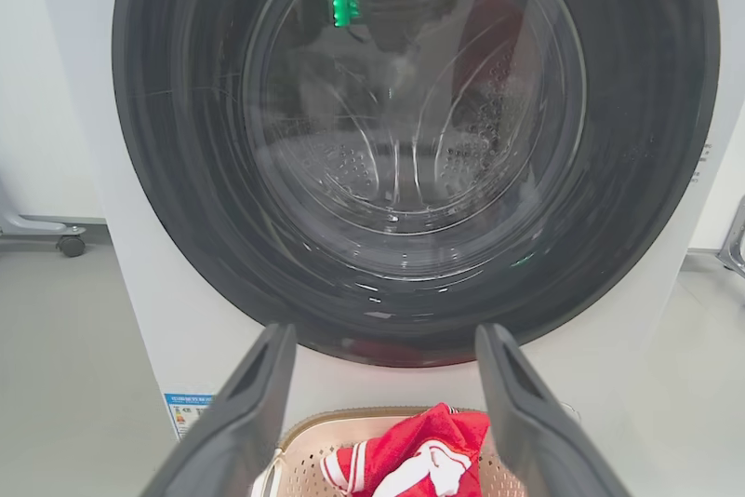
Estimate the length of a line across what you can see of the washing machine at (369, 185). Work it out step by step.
Actual size ≈ 56.8 cm
Opposite edges: (97, 185), (710, 185)
Apparent size = 710 − 97 = 613 px
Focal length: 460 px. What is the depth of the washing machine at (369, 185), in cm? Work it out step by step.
Depth = focal length × actual size ÷ apparent size = 460 × 56.8 ÷ 613 = 42.6 cm
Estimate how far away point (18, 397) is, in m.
0.712
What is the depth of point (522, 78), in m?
0.397
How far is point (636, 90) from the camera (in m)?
0.349
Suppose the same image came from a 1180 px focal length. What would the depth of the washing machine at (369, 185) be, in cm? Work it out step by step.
Depth = focal length × actual size ÷ apparent size = 1180 × 56.8 ÷ 613 = 109.3 cm
